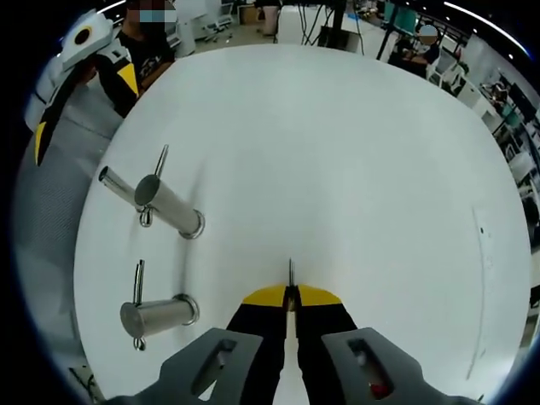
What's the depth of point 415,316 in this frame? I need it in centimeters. 9.7
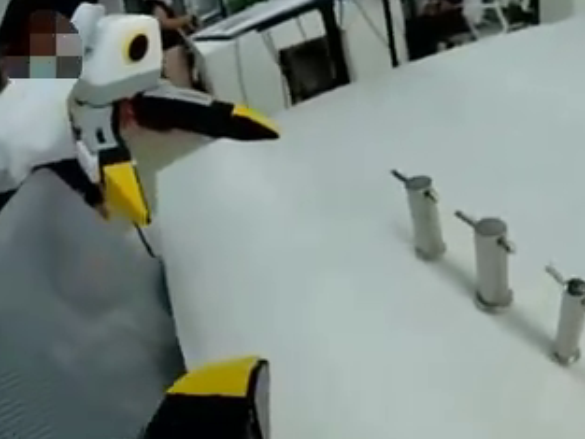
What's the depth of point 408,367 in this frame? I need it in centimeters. 22.2
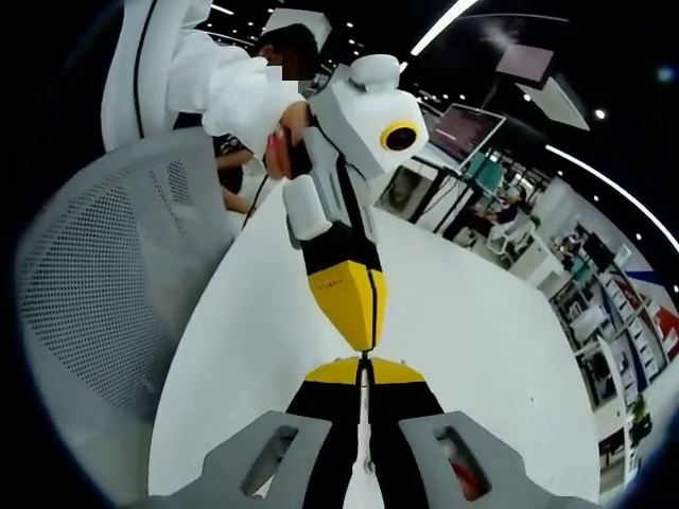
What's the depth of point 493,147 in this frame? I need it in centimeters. 145.7
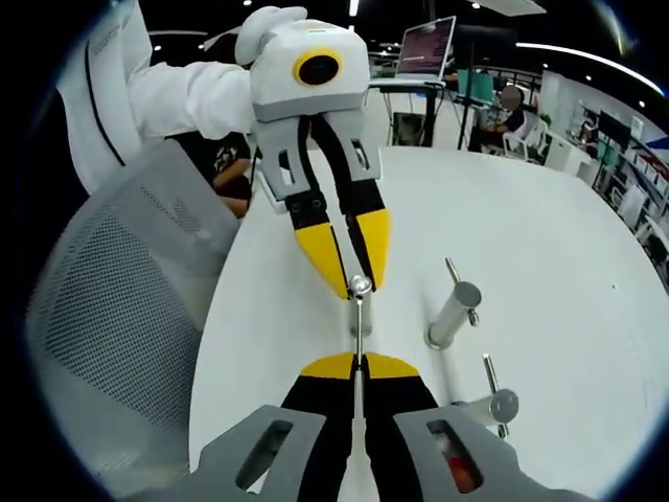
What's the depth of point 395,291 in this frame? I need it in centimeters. 19.8
